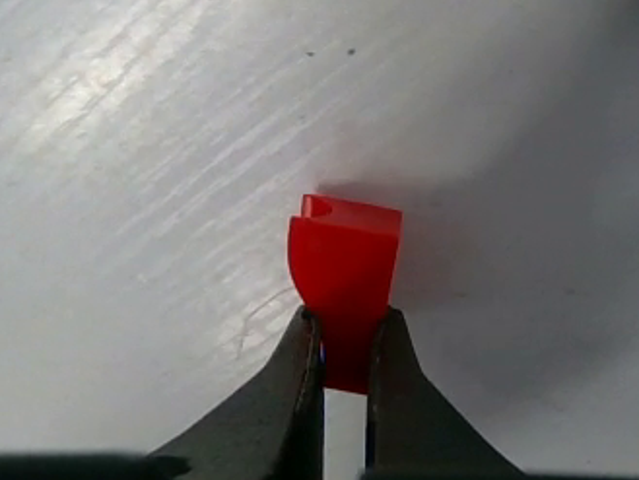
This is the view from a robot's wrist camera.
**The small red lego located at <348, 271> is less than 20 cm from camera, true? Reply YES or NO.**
YES.

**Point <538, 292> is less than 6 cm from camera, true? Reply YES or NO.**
NO.

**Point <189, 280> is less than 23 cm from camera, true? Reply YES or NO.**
YES.

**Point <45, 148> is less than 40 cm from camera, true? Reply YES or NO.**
YES.

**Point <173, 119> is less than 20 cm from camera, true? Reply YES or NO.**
YES.

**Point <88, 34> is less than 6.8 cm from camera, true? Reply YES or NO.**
NO.

